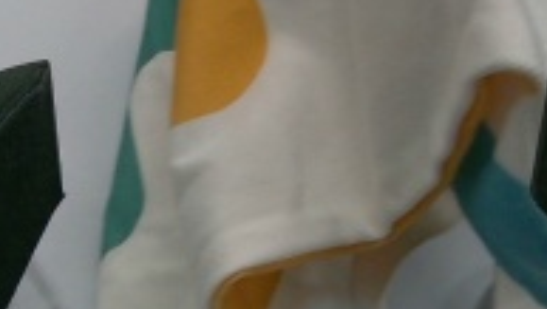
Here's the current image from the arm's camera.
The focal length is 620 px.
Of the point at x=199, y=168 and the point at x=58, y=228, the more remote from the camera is the point at x=58, y=228.
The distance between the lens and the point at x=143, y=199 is 23.6 centimetres.
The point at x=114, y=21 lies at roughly 35.9 centimetres from the camera.
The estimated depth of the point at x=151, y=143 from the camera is 24.3 centimetres.
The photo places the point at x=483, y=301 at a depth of 26.4 centimetres.
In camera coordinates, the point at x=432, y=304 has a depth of 25.9 centimetres.
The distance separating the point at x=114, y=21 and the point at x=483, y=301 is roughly 24.7 centimetres.
